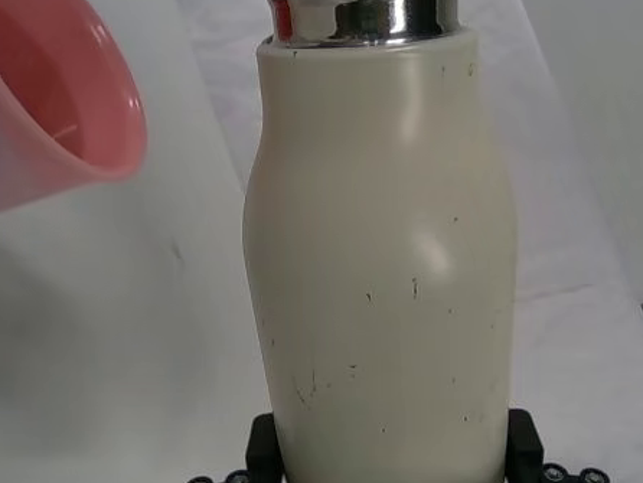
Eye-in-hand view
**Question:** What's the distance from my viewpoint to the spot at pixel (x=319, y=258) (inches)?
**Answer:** 4.6

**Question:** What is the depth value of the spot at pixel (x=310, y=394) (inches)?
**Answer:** 5.2

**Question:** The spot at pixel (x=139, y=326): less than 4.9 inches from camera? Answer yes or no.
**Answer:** no

